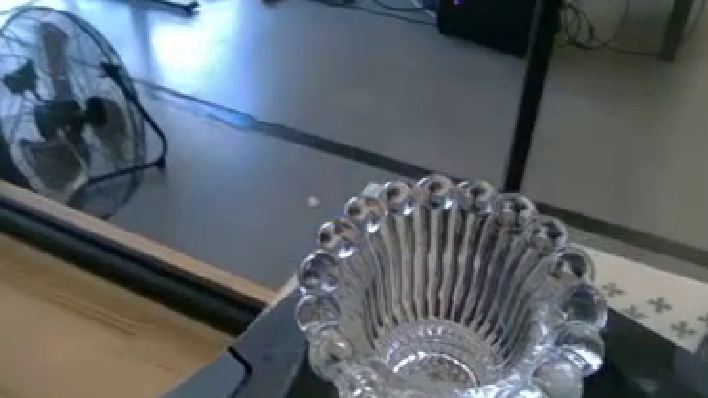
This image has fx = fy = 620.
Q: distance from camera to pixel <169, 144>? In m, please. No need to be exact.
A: 2.14
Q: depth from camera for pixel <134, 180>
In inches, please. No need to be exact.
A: 73
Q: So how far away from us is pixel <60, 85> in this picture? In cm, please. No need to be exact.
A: 159
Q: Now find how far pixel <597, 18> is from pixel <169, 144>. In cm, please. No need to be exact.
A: 207
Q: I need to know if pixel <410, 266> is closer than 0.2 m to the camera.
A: yes
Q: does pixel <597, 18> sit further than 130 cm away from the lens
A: yes
